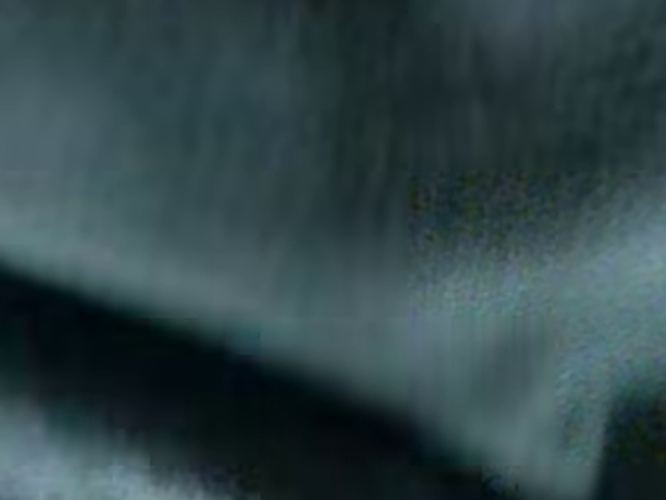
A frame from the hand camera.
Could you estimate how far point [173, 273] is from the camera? Approximately 11.4 cm
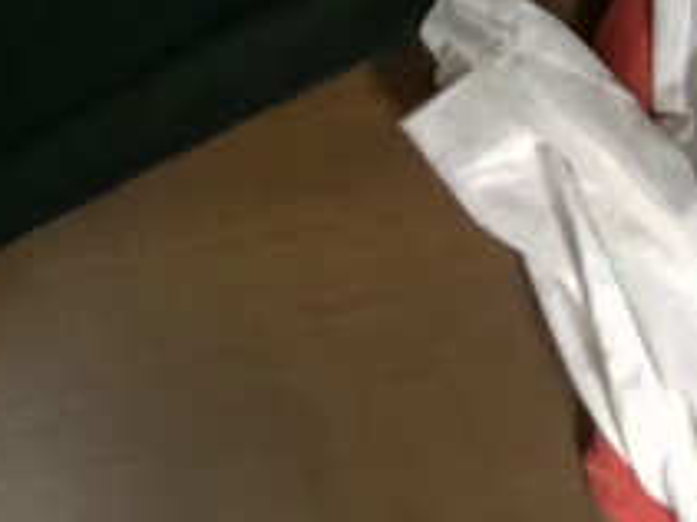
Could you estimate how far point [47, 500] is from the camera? Approximately 38.5 cm
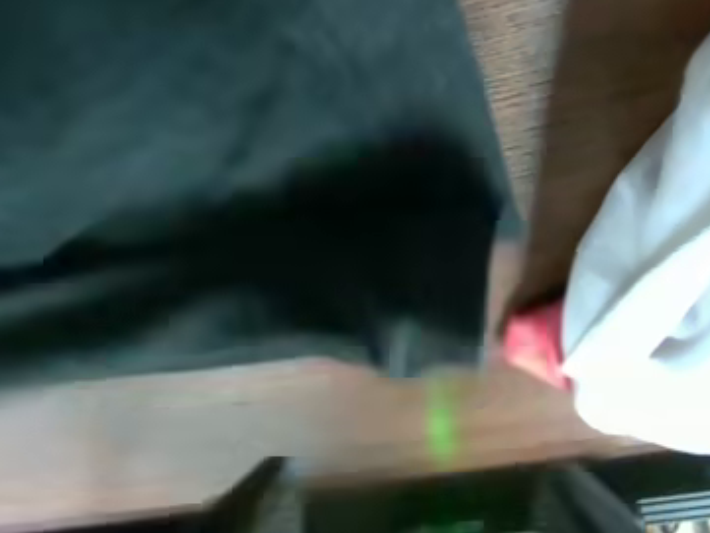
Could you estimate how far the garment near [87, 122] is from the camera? Approximately 11.2 cm
